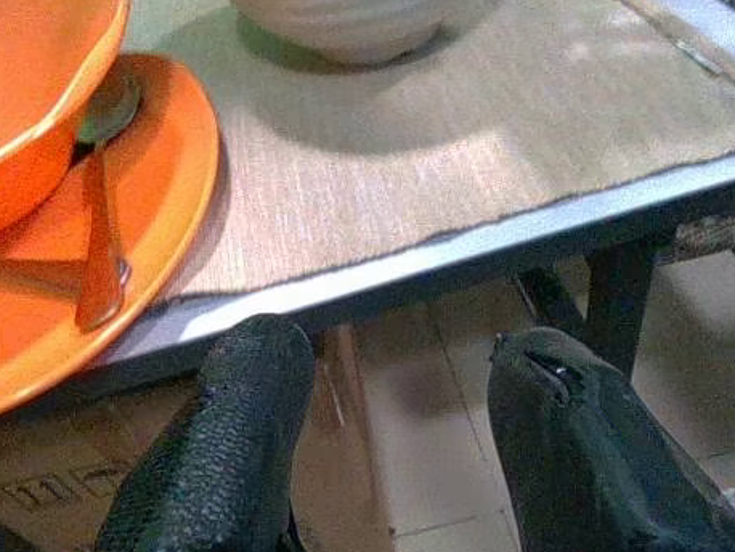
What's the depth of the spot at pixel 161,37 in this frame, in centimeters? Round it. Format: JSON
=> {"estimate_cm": 40}
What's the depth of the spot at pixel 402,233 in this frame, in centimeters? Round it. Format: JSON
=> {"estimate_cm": 25}
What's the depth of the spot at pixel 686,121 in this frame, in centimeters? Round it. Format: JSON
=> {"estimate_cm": 26}
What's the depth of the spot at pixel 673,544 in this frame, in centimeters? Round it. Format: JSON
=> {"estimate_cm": 6}
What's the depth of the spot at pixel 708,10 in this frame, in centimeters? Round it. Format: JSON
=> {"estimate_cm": 31}
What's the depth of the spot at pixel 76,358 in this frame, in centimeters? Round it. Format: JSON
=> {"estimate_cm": 21}
